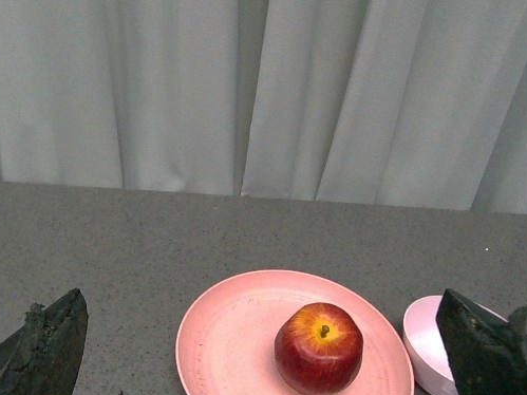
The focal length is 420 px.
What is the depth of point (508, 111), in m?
0.63
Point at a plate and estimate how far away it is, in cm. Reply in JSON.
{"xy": [232, 382], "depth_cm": 40.2}
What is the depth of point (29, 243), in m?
0.57
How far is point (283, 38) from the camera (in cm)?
55.4
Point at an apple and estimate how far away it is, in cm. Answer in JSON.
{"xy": [319, 341], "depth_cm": 36.3}
